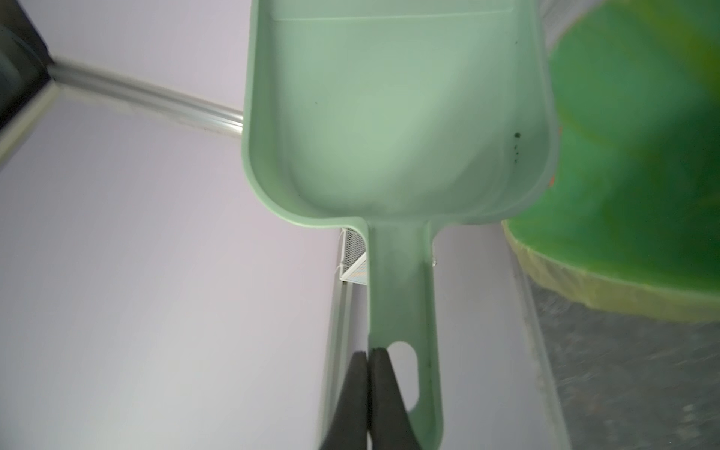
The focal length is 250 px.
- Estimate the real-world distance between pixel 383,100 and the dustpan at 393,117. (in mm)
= 11
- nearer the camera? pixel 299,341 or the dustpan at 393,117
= dustpan at 393,117
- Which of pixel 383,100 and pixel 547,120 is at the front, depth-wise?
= pixel 547,120
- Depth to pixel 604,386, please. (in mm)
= 374
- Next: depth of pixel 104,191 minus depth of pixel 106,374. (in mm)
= 85
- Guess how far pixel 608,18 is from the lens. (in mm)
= 220
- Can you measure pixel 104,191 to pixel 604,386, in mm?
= 836
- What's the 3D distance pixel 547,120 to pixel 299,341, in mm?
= 421
